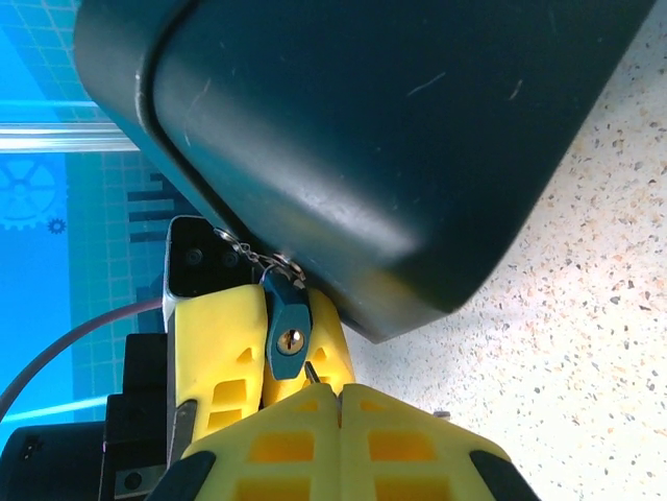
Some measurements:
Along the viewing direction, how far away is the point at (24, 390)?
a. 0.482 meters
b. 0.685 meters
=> b
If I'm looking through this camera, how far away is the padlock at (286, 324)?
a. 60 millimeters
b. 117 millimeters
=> b
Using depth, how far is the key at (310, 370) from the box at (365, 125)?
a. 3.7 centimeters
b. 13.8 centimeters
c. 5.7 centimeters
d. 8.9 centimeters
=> d
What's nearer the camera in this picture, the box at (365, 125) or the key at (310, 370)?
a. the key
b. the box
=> b
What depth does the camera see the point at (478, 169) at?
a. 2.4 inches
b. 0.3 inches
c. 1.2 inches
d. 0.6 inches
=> a
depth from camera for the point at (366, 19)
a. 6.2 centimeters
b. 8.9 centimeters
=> a
